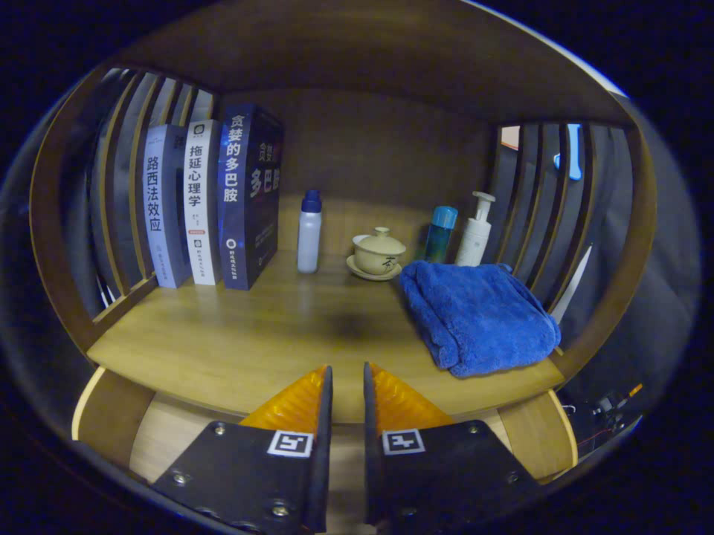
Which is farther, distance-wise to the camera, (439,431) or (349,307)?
(349,307)

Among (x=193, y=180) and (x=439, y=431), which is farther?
(x=193, y=180)

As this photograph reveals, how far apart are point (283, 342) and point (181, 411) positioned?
20.3 centimetres

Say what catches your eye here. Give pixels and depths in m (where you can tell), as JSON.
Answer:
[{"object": "pump bottle", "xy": [475, 230], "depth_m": 0.366}, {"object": "folded blue towel", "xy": [479, 316], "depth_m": 0.213}, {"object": "lidded tea bowl", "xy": [378, 253], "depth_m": 0.333}, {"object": "top board", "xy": [352, 52]}, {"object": "blue cap", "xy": [312, 201], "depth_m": 0.317}, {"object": "wooden countertop", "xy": [227, 342], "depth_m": 0.199}]

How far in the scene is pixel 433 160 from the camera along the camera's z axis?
38.0 centimetres

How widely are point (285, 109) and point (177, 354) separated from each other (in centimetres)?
42.4

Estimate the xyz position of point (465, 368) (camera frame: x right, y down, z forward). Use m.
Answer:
(0.099, 0.103, 0.185)

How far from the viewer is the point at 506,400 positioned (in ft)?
0.544

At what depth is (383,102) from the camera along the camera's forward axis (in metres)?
0.322

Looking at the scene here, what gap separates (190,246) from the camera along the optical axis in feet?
0.845

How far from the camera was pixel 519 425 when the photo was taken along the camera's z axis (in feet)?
0.644

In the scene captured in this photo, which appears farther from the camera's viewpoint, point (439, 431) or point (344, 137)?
point (344, 137)

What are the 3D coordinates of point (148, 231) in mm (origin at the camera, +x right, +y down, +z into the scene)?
(-260, -56, 218)

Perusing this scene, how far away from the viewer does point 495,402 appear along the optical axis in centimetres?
16.4

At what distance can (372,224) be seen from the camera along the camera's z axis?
43.1 centimetres

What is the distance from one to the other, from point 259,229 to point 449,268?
10.25 inches

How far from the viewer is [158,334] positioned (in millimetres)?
182

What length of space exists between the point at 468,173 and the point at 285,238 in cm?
37.1
